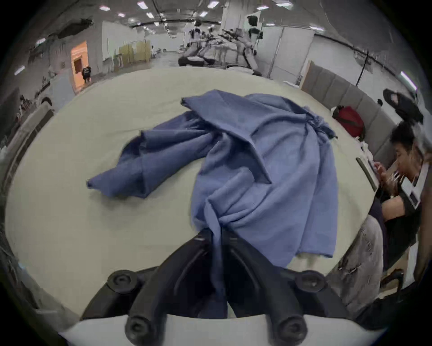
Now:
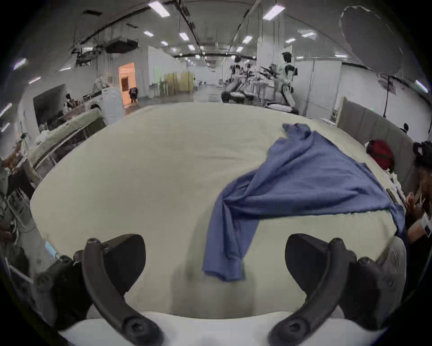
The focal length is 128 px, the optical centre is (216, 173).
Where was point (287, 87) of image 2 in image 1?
[249, 50]
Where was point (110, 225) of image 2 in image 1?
out of view
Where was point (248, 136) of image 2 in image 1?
[170, 98]
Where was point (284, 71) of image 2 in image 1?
[248, 34]
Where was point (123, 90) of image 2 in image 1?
[76, 72]
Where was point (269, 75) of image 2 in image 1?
[230, 37]
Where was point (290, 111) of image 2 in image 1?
[252, 73]
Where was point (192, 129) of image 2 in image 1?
[113, 102]
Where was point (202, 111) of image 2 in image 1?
[138, 79]
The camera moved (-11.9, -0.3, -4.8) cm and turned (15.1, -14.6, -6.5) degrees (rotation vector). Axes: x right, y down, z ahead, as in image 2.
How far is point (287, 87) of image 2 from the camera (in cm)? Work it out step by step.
In image 1: (249, 50)
Lens distortion: too large to triangulate
Depth ≈ 193.1 cm
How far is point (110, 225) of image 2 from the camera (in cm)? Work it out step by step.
In image 1: out of view, so can't triangulate
Depth ≈ 13.5 cm
